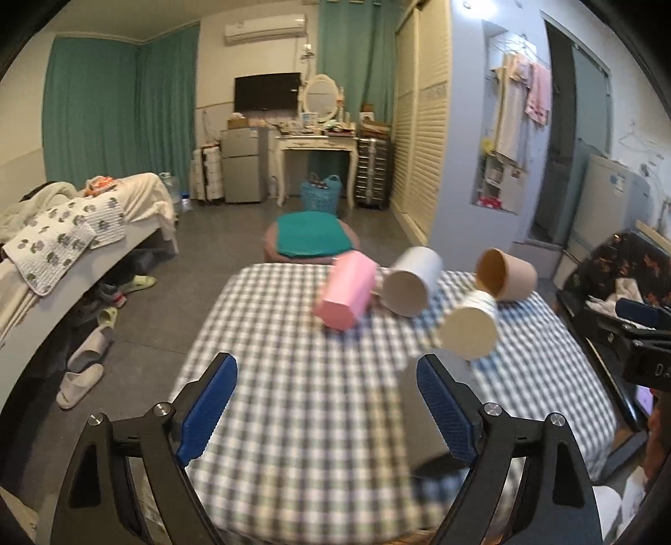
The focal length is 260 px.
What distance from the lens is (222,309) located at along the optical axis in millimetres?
344

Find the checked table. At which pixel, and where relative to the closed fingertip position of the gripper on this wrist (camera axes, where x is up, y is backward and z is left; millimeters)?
(302, 411), offset (-81, -91, 22)

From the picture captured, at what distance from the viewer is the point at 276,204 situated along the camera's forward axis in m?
2.485

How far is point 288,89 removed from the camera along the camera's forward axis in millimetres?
2083

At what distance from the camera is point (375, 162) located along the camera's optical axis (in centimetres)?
215.0

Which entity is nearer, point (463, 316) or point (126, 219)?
point (463, 316)

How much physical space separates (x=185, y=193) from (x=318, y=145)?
184.8 centimetres

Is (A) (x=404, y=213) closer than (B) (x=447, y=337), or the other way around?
(B) (x=447, y=337)

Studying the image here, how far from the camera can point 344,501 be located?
14.8cm

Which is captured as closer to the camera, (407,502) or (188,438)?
(188,438)

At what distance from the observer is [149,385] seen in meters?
0.729

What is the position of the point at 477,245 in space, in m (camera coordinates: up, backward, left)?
(0.261, -1.365, -0.922)

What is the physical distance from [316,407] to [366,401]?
0.049 m

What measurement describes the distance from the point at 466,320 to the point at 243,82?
3.030 metres

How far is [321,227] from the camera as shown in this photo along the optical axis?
2.343 ft

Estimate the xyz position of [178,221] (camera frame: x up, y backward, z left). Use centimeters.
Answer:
(64.2, -214.9, 143.2)

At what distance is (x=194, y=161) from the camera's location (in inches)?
89.01

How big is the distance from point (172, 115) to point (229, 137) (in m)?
1.188
